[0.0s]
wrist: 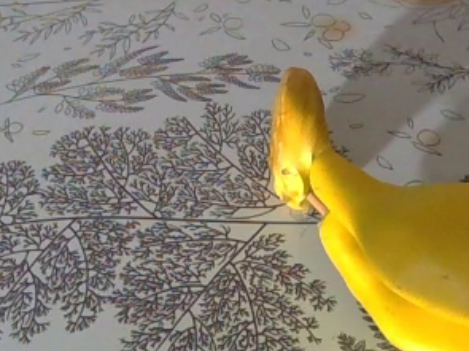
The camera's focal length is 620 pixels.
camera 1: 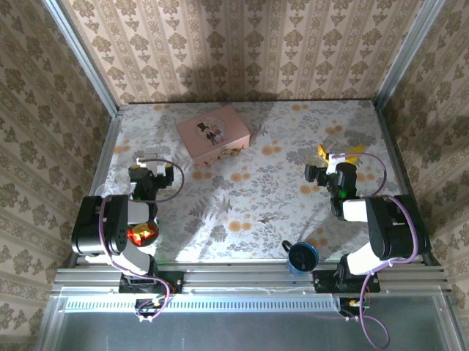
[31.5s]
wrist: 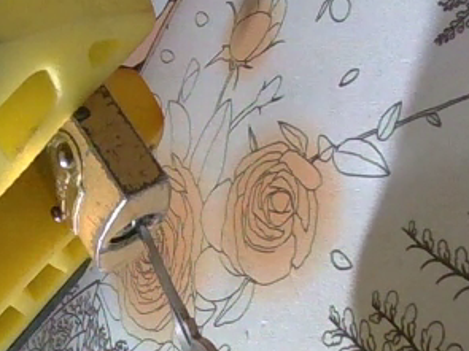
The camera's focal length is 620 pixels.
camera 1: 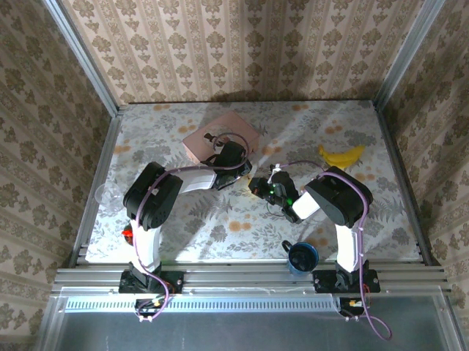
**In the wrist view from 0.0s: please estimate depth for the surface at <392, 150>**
Approximately 21.4cm.

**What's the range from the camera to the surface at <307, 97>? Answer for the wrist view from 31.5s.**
Approximately 11.1cm.

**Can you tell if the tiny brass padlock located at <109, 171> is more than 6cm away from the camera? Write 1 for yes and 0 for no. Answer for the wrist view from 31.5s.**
1

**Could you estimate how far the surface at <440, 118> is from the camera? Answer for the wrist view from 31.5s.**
Approximately 8.8cm.

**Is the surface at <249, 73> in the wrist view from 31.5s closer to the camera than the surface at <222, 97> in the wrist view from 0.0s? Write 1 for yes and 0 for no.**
1

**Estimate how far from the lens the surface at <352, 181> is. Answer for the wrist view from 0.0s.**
Approximately 15.2cm.

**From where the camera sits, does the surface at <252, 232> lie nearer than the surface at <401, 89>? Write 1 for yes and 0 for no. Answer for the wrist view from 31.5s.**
0

